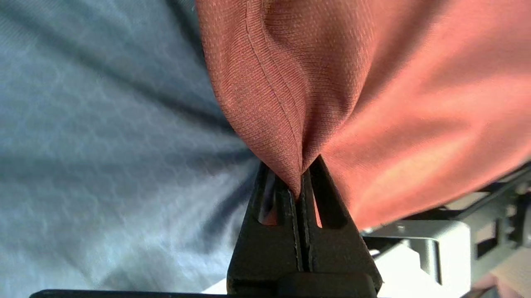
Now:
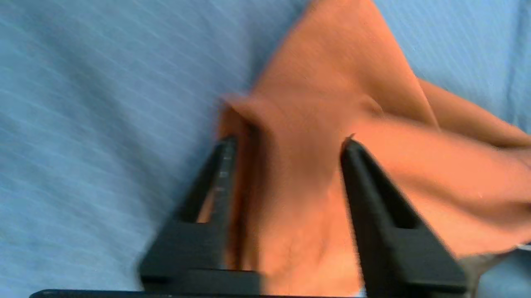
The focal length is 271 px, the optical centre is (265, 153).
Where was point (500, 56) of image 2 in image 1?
out of view
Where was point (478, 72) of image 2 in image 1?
out of view
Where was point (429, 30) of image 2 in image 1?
out of view
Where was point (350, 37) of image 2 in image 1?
out of view
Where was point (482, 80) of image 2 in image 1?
out of view
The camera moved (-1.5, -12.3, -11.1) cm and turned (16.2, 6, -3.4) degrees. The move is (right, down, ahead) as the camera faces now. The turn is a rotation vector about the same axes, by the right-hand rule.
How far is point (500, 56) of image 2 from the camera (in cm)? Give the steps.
Match in image 1: out of view, so can't triangulate
Depth ≈ 25.6 cm
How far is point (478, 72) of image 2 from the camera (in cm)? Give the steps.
Match in image 1: out of view, so can't triangulate
Depth ≈ 24.6 cm
